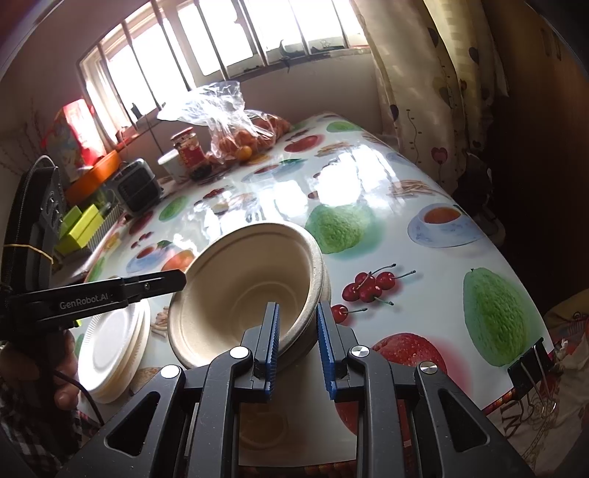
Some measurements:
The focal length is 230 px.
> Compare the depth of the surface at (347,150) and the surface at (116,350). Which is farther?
the surface at (347,150)
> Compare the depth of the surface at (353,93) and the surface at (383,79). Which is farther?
the surface at (353,93)
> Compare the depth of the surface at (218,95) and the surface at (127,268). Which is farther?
the surface at (218,95)
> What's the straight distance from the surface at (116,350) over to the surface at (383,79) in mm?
730 mm
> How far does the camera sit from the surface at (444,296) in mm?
154 mm
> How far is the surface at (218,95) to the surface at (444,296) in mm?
650 mm
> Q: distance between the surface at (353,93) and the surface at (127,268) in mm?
803 mm
